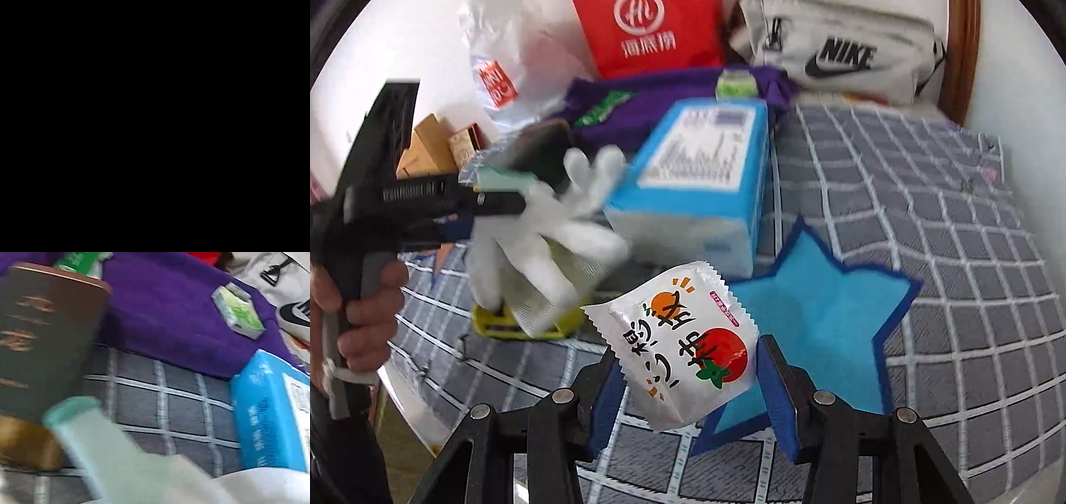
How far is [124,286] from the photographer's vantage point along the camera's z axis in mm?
291

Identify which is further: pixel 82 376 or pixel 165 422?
pixel 165 422

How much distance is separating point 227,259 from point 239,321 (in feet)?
0.504

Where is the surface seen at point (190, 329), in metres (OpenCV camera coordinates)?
(0.037, -0.055, 0.286)

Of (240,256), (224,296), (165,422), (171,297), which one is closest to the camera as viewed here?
(165,422)

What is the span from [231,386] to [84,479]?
0.556 ft

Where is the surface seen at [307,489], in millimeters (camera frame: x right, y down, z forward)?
(82, 54, 115)

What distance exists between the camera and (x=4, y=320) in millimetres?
120

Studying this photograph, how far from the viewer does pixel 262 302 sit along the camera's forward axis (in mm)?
382

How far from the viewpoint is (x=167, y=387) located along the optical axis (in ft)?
0.733

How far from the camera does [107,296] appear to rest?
0.561 ft

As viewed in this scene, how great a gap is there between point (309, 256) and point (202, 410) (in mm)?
354

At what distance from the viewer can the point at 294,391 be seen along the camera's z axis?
0.684 feet

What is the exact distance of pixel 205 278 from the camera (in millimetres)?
378

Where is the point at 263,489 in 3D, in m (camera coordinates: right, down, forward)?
(0.060, 0.058, 0.127)

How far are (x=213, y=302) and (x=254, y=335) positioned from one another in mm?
74

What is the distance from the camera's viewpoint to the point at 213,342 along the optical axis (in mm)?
230

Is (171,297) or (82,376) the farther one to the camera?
(171,297)

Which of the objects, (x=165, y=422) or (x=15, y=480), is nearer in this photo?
(x=15, y=480)

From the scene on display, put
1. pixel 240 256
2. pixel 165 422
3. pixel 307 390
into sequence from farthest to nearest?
pixel 240 256 > pixel 307 390 > pixel 165 422

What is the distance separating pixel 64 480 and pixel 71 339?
0.265 ft

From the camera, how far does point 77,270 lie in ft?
0.877

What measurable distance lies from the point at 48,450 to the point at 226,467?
14.3 cm
